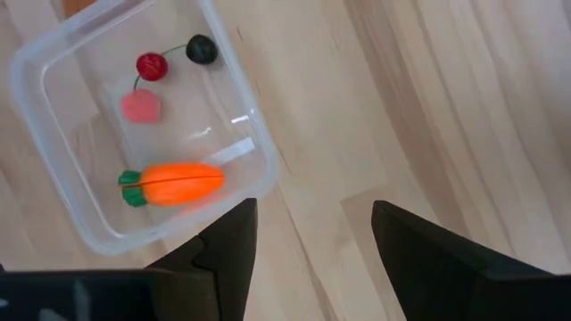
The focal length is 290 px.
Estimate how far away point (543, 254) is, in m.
0.244
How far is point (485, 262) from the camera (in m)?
0.063
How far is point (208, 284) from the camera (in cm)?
5.5
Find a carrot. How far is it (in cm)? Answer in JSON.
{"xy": [171, 184], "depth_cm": 24.0}
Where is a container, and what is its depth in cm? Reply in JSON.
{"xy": [72, 70], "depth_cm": 28.3}
